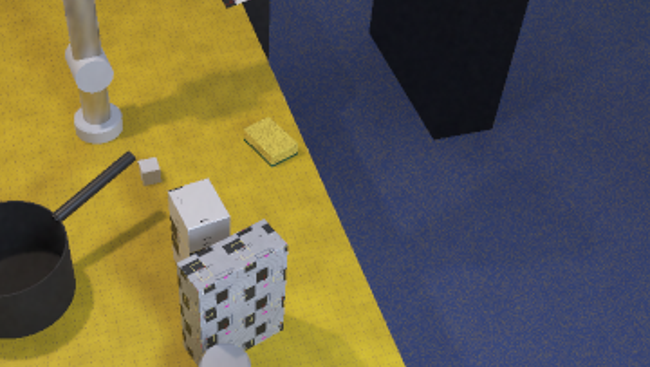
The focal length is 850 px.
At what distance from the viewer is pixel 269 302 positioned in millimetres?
1294

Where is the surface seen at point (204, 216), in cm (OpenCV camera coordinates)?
(-18.6, 4.9, 130.4)

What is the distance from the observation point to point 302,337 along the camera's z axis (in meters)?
1.368

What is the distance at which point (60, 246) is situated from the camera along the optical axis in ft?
4.633

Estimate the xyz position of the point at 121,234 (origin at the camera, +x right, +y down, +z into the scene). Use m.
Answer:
(-0.362, 0.089, 1.488)

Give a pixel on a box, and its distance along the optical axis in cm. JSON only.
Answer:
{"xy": [233, 290], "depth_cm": 120.7}

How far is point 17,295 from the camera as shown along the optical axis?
1.245 metres

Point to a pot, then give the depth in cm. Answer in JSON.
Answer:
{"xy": [17, 261], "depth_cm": 142.2}

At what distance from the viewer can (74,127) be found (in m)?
1.651

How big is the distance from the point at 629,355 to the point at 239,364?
1580mm

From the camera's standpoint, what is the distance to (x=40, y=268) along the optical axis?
1416 millimetres

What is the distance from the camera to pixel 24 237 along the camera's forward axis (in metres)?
1.431

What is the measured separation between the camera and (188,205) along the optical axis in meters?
1.317
